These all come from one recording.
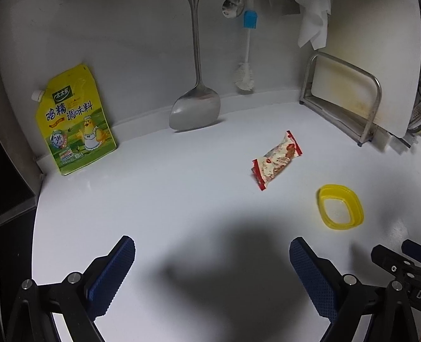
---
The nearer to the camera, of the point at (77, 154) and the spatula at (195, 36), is the spatula at (195, 36).
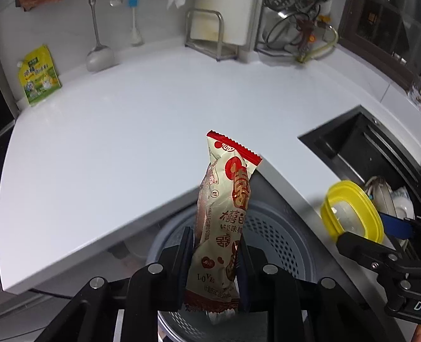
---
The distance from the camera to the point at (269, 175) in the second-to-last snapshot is 26.1 centimeters.
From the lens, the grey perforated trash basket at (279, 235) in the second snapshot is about 32.5 centimeters away.
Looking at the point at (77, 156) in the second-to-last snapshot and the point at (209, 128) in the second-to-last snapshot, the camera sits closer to the point at (77, 156) in the second-to-last snapshot.
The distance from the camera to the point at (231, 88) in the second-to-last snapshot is 39.7 centimeters.
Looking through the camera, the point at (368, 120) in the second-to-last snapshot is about 31.1 centimeters away.
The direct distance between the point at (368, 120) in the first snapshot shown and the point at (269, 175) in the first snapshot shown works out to 29.6 centimeters.
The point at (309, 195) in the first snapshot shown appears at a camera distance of 25.5 centimeters.
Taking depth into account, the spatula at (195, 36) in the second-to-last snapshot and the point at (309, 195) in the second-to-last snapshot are 28.7 centimeters apart.
